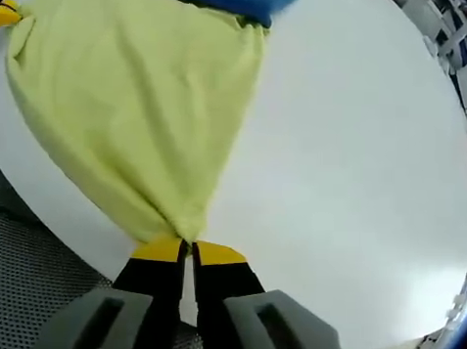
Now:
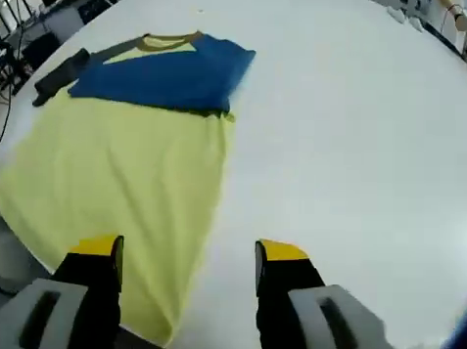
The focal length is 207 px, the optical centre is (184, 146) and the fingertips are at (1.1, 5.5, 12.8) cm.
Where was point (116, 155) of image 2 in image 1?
[128, 33]
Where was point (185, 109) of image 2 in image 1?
[218, 8]
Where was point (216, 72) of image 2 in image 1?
out of view
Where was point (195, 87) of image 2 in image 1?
out of view
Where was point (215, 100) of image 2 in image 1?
[256, 10]
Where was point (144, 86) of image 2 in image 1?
out of view
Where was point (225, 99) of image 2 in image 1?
[266, 14]
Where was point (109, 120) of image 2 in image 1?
[124, 2]
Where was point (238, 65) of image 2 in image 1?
out of view
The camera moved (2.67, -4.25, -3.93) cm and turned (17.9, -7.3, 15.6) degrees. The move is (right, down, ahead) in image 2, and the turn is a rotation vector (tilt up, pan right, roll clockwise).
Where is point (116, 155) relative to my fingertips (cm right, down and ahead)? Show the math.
Same point in image 1: (128, 33)
Lens distortion: too large to triangulate
Depth by eye ≈ 23.5 cm
Right of the camera ≈ -8.2 cm
Down from the camera ≈ 1.1 cm
From the fingertips = (right, down, depth) - fingertips = (-8.2, 1.1, 23.5) - (1.1, 5.5, 12.8) = (-9.3, -4.4, 10.7) cm
Would the fingertips close on that exact spot? no
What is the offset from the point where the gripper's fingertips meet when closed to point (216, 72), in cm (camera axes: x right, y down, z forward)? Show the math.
Same point in image 1: out of view, so can't triangulate
Depth by eye ≈ 27.1 cm
Right of the camera ≈ 4.4 cm
Down from the camera ≈ -10.2 cm
From the fingertips = (right, down, depth) - fingertips = (4.4, -10.2, 27.1) - (1.1, 5.5, 12.8) = (3.3, -15.7, 14.3) cm
Would the fingertips close on that exact spot? no
